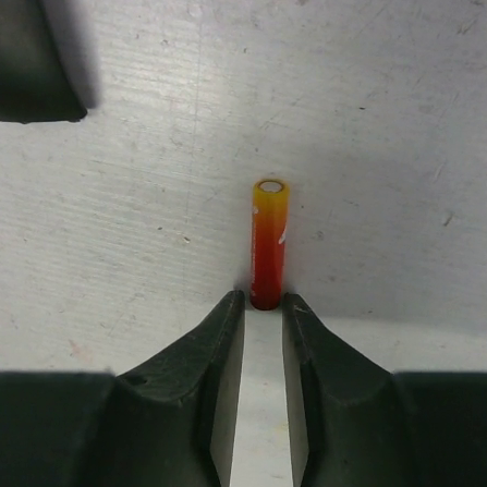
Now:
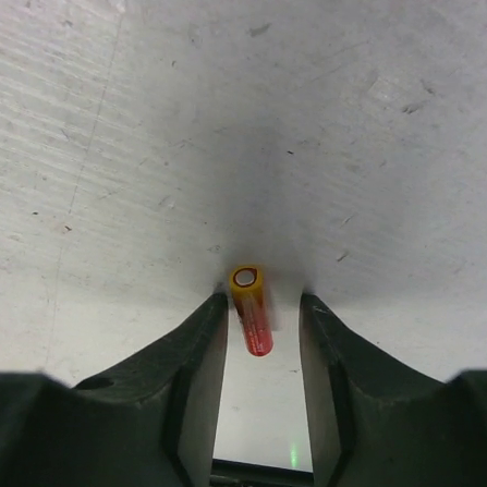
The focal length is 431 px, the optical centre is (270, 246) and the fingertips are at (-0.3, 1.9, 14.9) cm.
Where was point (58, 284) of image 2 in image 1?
[186, 306]
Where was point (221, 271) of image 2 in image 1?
[329, 262]
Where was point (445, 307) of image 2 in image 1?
out of view
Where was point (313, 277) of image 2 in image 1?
[422, 252]
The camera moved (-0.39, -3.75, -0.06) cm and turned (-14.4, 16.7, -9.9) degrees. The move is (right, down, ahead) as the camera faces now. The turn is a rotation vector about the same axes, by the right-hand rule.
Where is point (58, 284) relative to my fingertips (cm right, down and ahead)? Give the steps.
Match in image 1: (186, 306)
Lens distortion: small
With the camera's turn undone = (186, 306) rotated by (14.4, -16.7, 9.9) degrees = (43, 168)
Disparity in y = 168 − 284 = -116 px
Pixels from centre = 168 − 246 = -78 px
Depth = (focal length × move down − pixels from centre × move ahead) ÷ disparity = (431 × (-3.75) − (-78) × (-0.06)) ÷ (-116) = (-1616.25 − 4.68) ÷ (-116) = -1620.93 ÷ (-116) = 14.0 cm
Right of the camera = (x − centre x) × depth ÷ focal length = (58 − 270) × 14.0 ÷ 431 = -6.9 cm
Down from the camera = (y − centre y) × depth ÷ focal length = (284 − 246) × 14.0 ÷ 431 = 1.2 cm
From the fingertips = (right, down, depth) − fingertips = (-6.9, 1.2, 14.0) − (-0.3, 1.9, 14.9) = (-6.6, -0.7, -0.9) cm
Would the fingertips close on that exact spot? no
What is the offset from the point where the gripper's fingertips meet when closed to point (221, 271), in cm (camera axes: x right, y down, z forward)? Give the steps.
Match in image 1: (329, 262)
Lens distortion: small
With the camera's turn undone = (329, 262) rotated by (14.4, -16.7, 9.9) degrees = (208, 151)
Disparity in y = 151 − 271 = -120 px
Pixels from centre = 151 − 246 = -95 px
Depth = (focal length × move down − pixels from centre × move ahead) ÷ disparity = (431 × (-3.75) − (-95) × (-0.06)) ÷ (-120) = (-1616.25 − 5.7) ÷ (-120) = -1621.95 ÷ (-120) = 13.5 cm
Right of the camera = (x − centre x) × depth ÷ focal length = (221 − 270) × 13.5 ÷ 431 = -1.5 cm
Down from the camera = (y − centre y) × depth ÷ focal length = (271 − 246) × 13.5 ÷ 431 = 0.8 cm
From the fingertips = (right, down, depth) − fingertips = (-1.5, 0.8, 13.5) − (-0.3, 1.9, 14.9) = (-1.2, -1.1, -1.4) cm
Would the fingertips close on that exact spot? maybe
